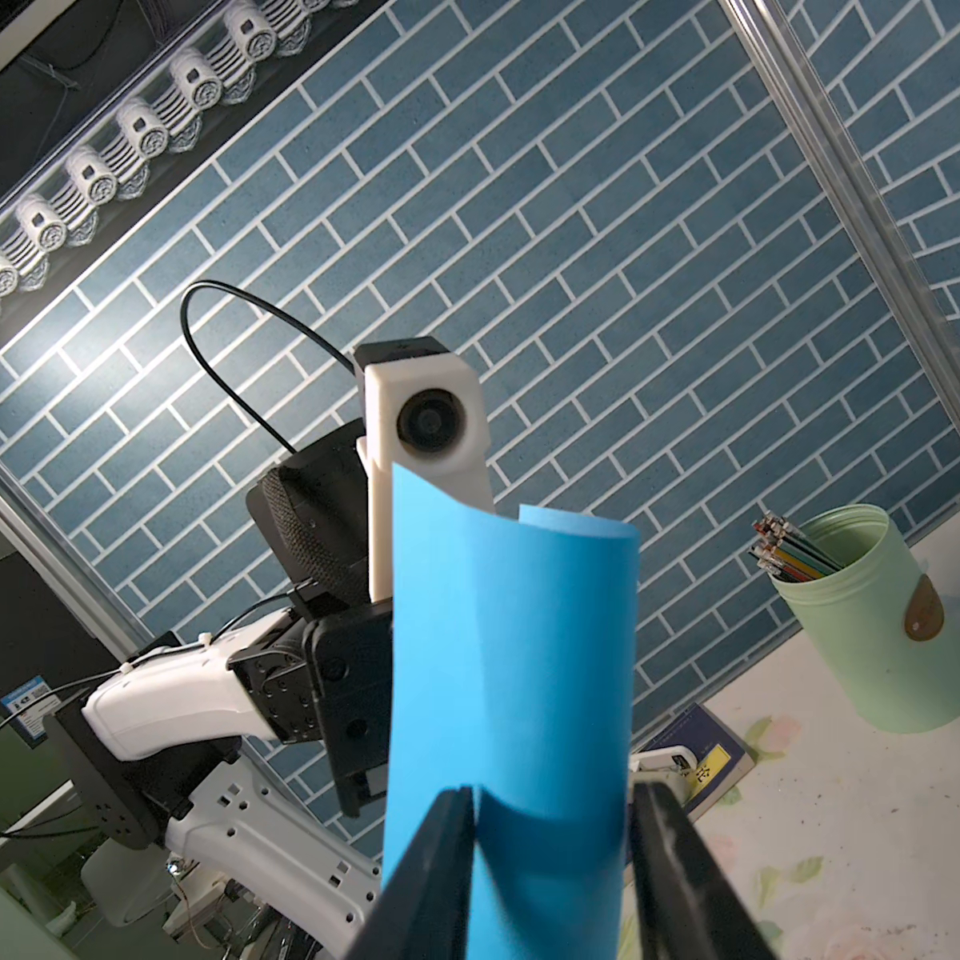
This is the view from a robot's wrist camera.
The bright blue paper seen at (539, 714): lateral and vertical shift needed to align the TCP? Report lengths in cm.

0.1 cm to the left, 1.8 cm up

